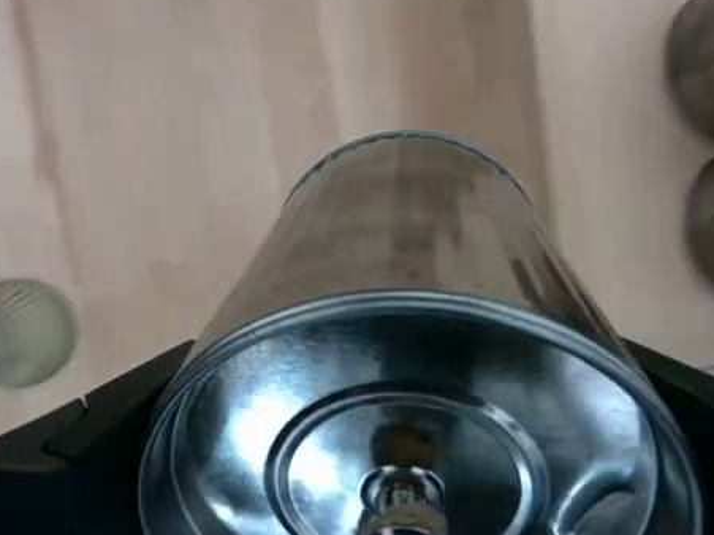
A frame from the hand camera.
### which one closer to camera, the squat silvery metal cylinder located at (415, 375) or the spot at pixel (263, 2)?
the squat silvery metal cylinder located at (415, 375)

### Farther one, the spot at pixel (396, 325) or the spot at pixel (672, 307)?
the spot at pixel (672, 307)

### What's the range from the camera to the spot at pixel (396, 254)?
approx. 0.076 m

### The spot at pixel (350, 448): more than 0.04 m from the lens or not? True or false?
true

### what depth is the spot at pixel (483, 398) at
approx. 0.074 m

